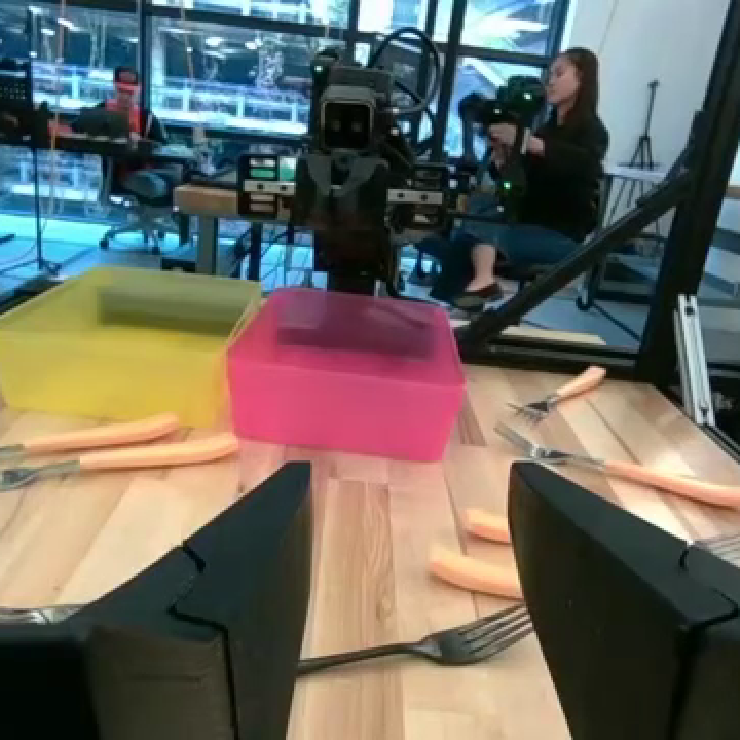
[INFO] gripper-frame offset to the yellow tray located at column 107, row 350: left by 19.6 cm; down by 9.9 cm; forward by 38.5 cm
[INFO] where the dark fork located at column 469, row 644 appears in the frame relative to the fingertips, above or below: below
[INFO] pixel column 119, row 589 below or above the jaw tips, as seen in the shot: below
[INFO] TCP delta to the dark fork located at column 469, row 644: right by 5.0 cm; down by 18.7 cm; forward by 17.4 cm
